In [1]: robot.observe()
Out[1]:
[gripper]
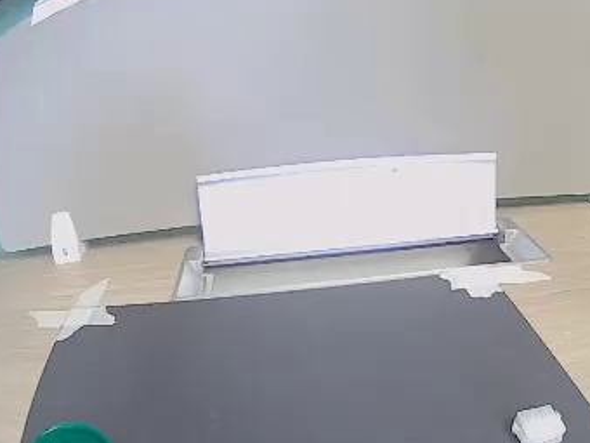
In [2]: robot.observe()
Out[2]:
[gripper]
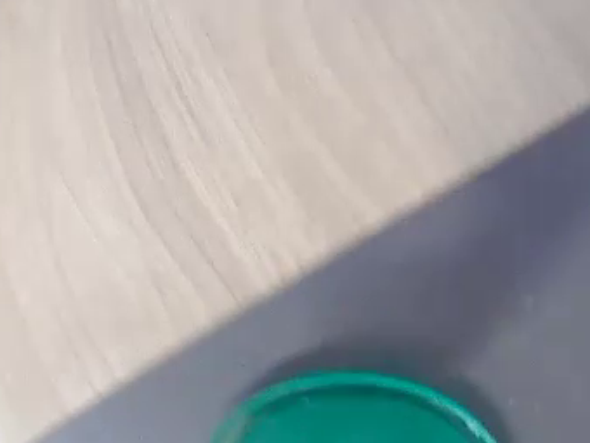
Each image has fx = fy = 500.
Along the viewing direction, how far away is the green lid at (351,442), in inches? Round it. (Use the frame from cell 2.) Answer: Depth: 4 in.
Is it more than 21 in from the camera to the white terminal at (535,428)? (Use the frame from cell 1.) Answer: No.
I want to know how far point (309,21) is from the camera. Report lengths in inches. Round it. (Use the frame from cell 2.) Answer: That's 5 in.
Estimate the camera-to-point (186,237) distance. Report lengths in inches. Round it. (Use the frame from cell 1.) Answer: Estimated at 21 in.
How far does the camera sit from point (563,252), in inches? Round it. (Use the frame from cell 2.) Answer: Looks like 4 in.
